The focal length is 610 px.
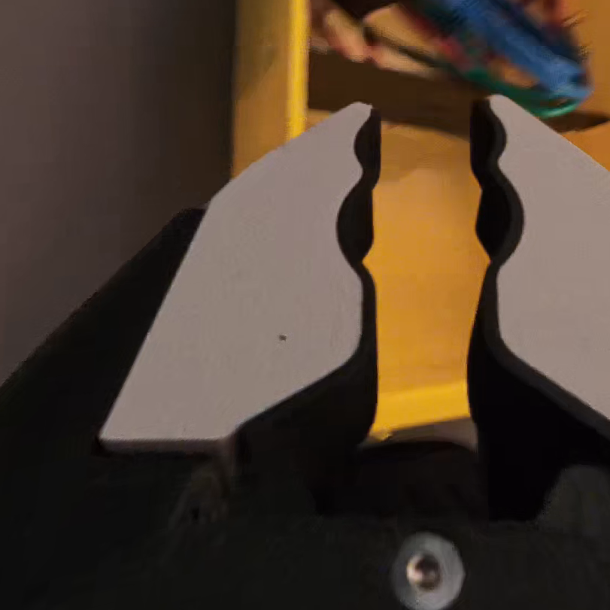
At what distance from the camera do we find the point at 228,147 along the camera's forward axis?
297mm

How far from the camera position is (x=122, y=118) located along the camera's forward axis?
0.912 feet

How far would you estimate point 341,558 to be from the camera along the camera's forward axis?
0.057 meters

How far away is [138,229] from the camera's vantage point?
28.3 centimetres

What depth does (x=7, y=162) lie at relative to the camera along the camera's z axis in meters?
0.263

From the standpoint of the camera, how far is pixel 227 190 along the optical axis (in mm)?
101

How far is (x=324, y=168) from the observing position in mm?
103

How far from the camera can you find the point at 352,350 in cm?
7.6
